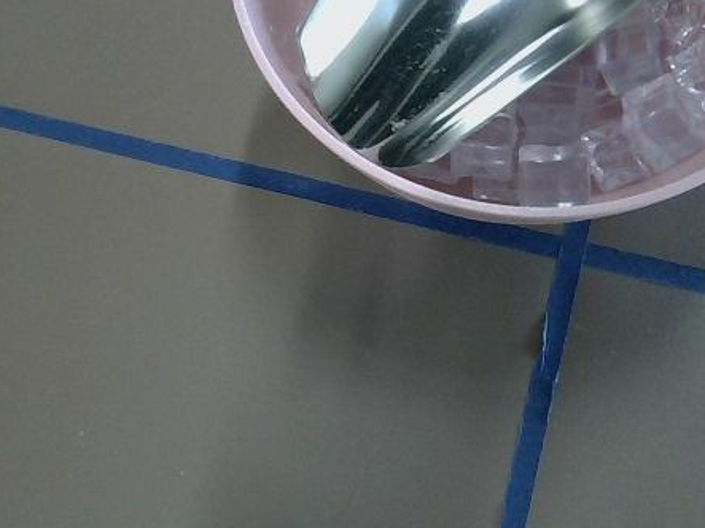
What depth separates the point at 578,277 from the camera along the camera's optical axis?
30.4 centimetres

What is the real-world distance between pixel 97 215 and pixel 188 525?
0.14 metres

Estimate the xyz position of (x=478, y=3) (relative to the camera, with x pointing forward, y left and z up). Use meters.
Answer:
(0.251, -0.044, 0.090)

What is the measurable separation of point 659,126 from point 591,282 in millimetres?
73

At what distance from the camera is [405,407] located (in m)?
0.30

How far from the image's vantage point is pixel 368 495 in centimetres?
29.9

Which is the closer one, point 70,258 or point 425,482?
point 425,482

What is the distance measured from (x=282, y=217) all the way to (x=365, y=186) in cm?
3.9

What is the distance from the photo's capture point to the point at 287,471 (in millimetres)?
304

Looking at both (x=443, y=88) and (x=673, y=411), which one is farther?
(x=673, y=411)

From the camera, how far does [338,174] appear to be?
0.32 m

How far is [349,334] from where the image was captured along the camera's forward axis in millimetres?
310

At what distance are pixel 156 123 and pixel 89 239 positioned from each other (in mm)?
60

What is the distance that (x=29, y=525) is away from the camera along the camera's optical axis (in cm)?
31.1

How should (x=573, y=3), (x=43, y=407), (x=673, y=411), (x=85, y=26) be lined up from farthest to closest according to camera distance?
(x=85, y=26)
(x=43, y=407)
(x=673, y=411)
(x=573, y=3)

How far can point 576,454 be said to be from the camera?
11.50 inches

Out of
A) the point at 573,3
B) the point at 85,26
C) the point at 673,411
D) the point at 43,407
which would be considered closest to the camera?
the point at 573,3

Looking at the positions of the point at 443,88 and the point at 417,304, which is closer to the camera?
the point at 443,88

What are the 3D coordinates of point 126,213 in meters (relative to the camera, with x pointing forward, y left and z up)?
(0.331, 0.101, 0.022)

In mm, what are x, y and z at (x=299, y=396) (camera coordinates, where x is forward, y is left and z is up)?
(308, 22, -55)

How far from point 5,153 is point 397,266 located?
0.618ft

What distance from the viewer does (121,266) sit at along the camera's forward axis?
32.7cm

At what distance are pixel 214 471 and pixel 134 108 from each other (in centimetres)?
16.6
